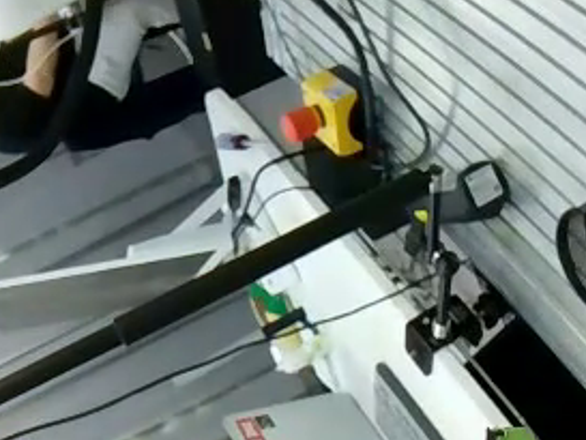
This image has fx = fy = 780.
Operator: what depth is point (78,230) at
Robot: That's 3455 mm.
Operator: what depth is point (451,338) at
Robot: That's 791 mm.
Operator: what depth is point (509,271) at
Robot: That's 782 mm.
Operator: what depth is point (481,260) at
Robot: That's 823 mm.
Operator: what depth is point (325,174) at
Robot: That's 964 mm.
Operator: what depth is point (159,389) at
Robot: That's 2905 mm.
